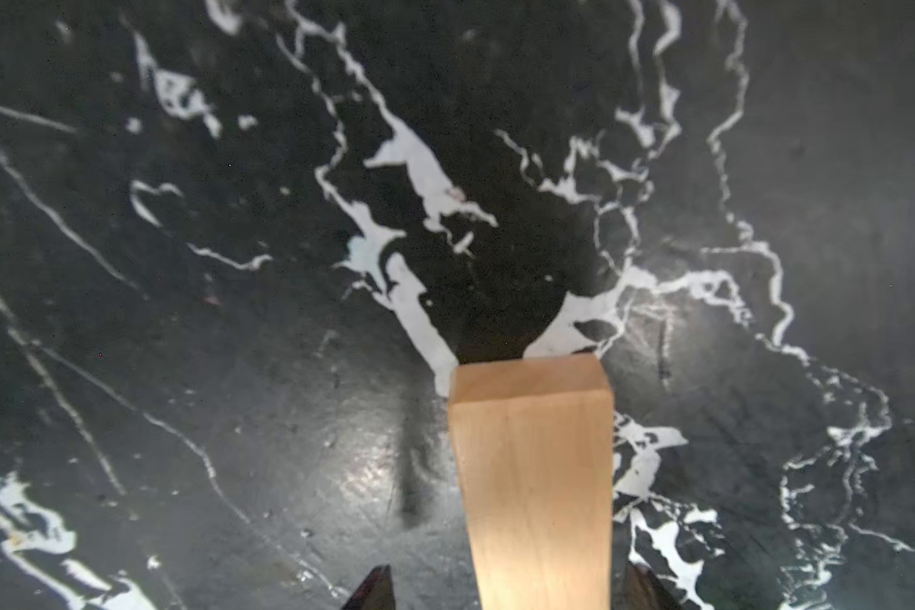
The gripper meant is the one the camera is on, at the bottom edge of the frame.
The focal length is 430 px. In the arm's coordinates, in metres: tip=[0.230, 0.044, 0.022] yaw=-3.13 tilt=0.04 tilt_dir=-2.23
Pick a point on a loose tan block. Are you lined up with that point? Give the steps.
Loose tan block: pixel (536, 525)
Going straight down, the gripper lands at: (516, 588)
Error right in the image ≈ 0.004 m
Error up in the image ≈ 0.019 m
Image right, in the arm's axes = (cos(yaw), sin(yaw)) = (cos(-3.13), sin(-3.13)) = (-1.000, -0.012)
Image up, in the arm's axes = (-sin(yaw), cos(yaw)) = (0.012, -1.000)
Move = error right · image right + error up · image up = 0.004 · (-1.000, -0.012) + 0.019 · (0.012, -1.000) = (-0.004, -0.019) m
Target = tip + move = (0.230, 0.044) + (-0.004, -0.019) = (0.226, 0.025) m
Length of the move = √((-0.004)² + (-0.019)²) = 0.019 m
Lined up (within 0.02 m)? 0.019 < 0.02, so yes
